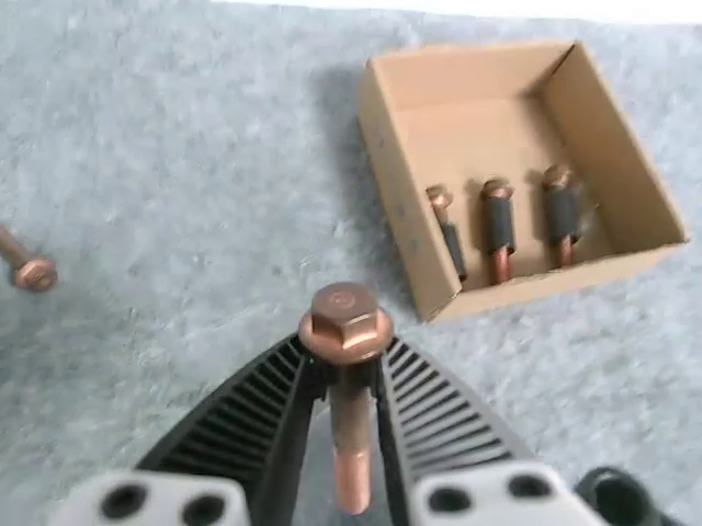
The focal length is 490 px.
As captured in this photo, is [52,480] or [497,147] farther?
[497,147]

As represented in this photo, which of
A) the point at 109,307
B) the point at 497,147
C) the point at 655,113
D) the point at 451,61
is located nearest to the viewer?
the point at 109,307

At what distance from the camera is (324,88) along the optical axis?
1.128 ft

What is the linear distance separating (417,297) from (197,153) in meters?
0.16

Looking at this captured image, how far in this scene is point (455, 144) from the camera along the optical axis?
34.3 centimetres

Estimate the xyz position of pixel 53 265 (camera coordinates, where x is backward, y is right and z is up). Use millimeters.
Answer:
(-252, -152, -3)

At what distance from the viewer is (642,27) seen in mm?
433

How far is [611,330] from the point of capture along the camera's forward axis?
307mm

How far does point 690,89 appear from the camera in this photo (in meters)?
0.41

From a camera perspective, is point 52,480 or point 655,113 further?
point 655,113

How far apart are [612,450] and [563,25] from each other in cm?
33.3

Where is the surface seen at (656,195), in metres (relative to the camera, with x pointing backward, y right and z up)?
(-0.294, 0.180, 0.038)

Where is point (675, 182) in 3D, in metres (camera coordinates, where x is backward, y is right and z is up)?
(-0.367, 0.239, 0.058)

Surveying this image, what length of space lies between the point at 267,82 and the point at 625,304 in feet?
0.91

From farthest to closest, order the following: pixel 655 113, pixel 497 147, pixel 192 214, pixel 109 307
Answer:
pixel 655 113, pixel 497 147, pixel 192 214, pixel 109 307

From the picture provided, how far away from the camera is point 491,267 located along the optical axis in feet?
1.00

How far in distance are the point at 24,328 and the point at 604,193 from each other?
35.0cm

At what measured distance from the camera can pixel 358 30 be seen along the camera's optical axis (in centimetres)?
37.1

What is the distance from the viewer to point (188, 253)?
278 millimetres

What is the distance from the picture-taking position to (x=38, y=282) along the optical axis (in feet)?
0.81

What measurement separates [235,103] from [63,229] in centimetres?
13.0

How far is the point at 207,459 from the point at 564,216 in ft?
0.94

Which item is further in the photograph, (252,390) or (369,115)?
(369,115)
